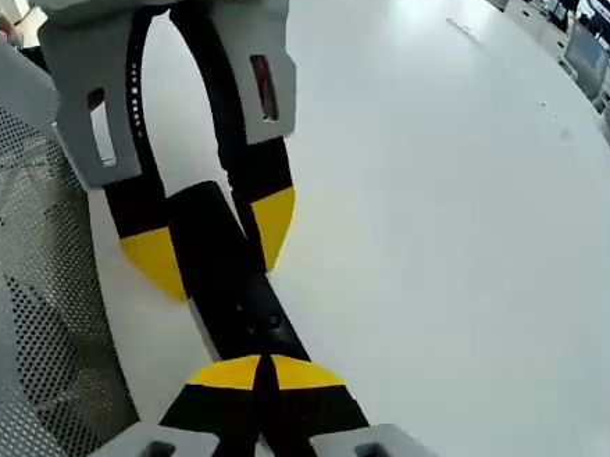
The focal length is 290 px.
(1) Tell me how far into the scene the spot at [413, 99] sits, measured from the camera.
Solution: 243 mm
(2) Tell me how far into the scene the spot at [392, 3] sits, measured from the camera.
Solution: 371 mm
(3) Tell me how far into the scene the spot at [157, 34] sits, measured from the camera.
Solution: 238 mm
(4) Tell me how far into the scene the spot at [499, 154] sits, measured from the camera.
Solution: 236 mm
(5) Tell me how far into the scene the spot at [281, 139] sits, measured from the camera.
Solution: 112 mm
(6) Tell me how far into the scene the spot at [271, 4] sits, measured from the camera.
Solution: 80 mm
